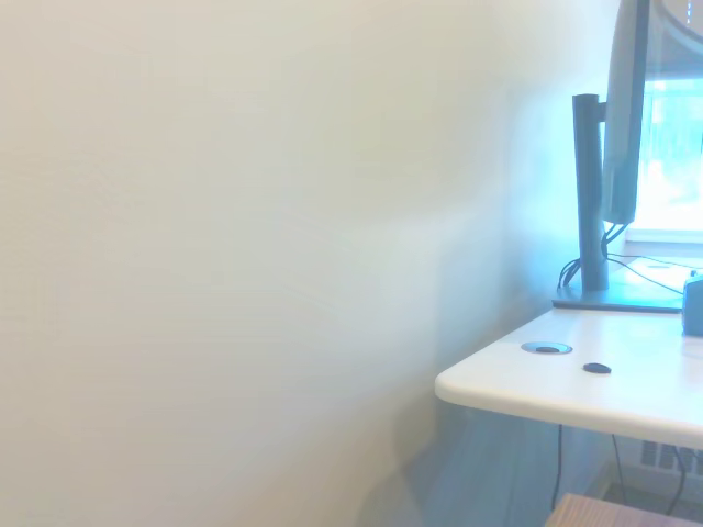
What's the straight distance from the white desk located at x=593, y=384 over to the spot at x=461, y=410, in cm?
36.9

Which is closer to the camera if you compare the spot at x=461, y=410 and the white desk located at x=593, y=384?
white desk located at x=593, y=384

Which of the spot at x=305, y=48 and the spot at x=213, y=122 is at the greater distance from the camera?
spot at x=305, y=48

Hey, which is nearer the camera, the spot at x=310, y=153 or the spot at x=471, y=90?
spot at x=310, y=153

